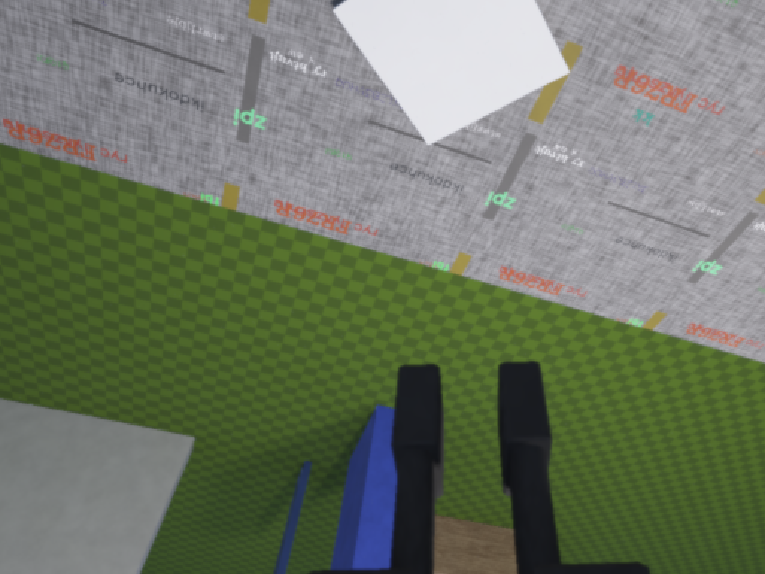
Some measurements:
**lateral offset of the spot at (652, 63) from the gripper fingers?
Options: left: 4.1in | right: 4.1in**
right: 4.1in

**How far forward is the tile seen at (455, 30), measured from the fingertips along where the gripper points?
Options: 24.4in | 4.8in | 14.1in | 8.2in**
8.2in

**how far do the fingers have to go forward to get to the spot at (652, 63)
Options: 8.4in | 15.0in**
8.4in

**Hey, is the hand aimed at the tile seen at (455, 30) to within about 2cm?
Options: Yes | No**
Yes

